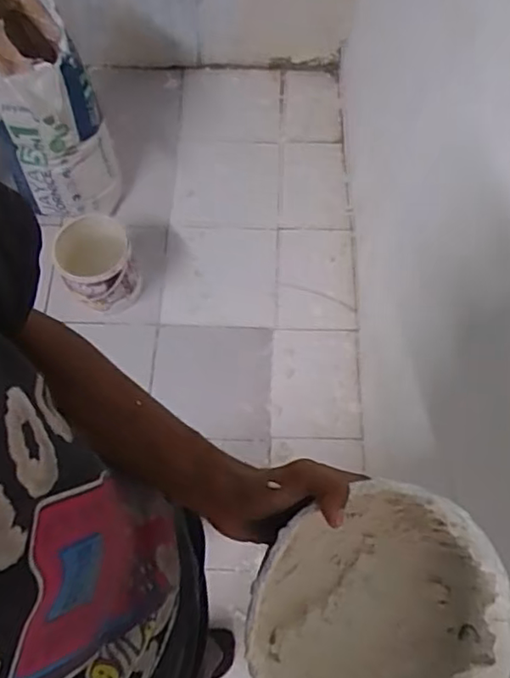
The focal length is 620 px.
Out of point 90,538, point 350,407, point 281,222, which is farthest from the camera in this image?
point 281,222

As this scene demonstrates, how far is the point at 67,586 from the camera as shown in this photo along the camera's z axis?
12.26 inches

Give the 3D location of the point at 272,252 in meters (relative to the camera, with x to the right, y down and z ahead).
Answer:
(0.044, -0.215, 1.530)

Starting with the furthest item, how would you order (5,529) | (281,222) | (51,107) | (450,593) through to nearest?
(281,222), (51,107), (450,593), (5,529)

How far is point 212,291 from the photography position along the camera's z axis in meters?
1.490

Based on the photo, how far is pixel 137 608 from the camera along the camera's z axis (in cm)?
40.2

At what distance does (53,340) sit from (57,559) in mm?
208

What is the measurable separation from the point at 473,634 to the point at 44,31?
4.206 feet

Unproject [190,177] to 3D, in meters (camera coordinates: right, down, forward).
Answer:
(-0.161, -0.402, 1.543)

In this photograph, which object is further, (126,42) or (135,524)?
(126,42)

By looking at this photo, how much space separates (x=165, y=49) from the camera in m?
1.652

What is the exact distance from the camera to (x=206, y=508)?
1.516 feet

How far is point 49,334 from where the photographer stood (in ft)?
1.555

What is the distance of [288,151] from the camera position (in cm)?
163.3

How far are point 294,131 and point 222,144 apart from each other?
0.230 meters

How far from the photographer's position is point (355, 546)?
499 mm

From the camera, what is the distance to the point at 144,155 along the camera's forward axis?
5.044ft

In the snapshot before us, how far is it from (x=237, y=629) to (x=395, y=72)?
123.9 centimetres

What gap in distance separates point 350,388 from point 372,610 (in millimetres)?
958

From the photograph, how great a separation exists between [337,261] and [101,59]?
0.886m

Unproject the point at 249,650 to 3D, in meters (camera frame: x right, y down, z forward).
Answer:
(-0.004, 0.214, 0.418)

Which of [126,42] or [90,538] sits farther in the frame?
[126,42]

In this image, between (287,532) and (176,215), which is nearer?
(287,532)
